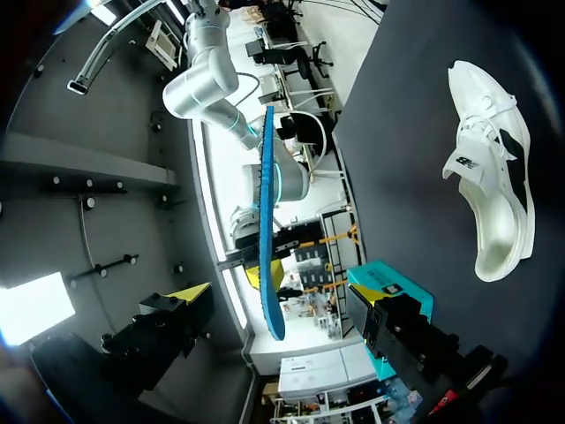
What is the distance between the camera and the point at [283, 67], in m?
2.90 meters
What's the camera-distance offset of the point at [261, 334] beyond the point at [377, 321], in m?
3.40 meters
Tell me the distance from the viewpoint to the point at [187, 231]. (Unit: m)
3.06 meters
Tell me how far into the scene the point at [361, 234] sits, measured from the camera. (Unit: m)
0.91 meters
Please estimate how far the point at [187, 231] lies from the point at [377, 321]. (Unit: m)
3.46 meters
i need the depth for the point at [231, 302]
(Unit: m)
3.04 meters
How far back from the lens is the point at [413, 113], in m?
0.29 meters
